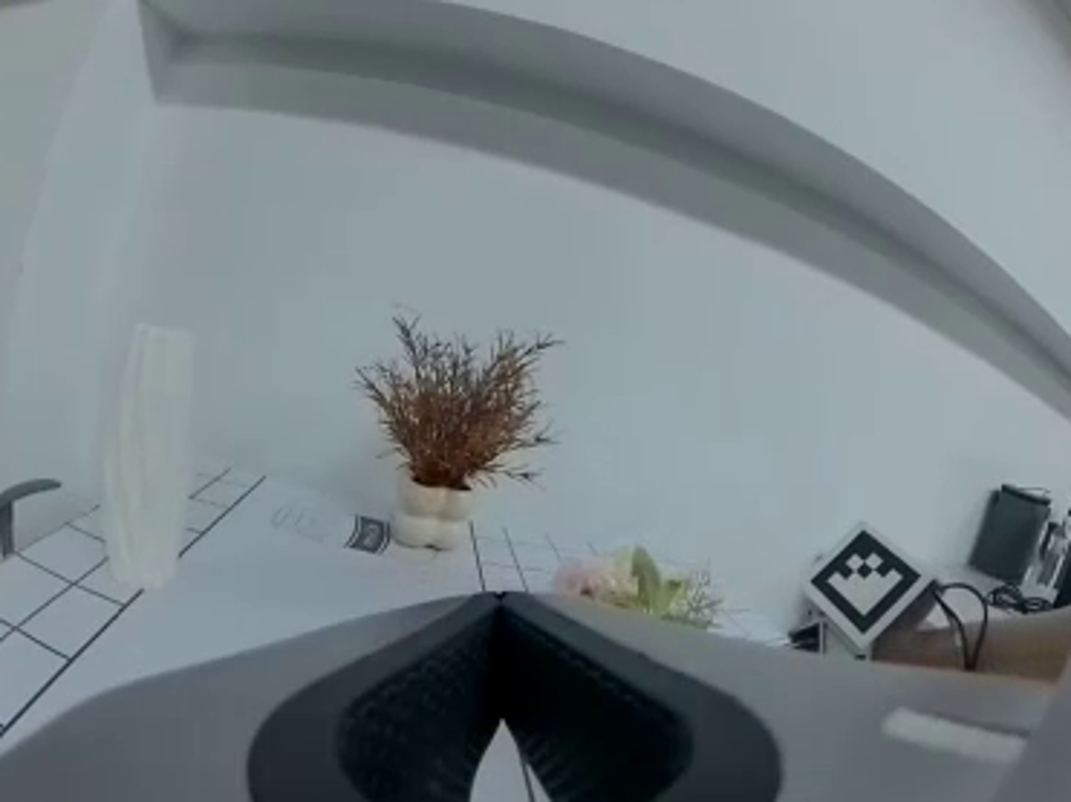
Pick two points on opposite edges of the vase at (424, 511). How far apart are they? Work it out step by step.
Physical size ≈ 8.6 cm
Endpoints: (397, 509), (469, 515)
Apparent size = sqrt((469 - 397)^2 + (515 - 509)^2) = 72 px
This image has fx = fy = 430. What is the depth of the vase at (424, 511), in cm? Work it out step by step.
Depth = focal length * physical size / apparent size = 430 * 8.6 / 72 = 51.4 cm
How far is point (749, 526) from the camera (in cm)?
80.3
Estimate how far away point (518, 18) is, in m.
0.51
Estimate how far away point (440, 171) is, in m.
0.67
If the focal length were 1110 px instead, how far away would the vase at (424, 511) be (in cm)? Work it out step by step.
Depth = focal length * physical size / apparent size = 1110 * 8.6 / 72 = 132.6 cm
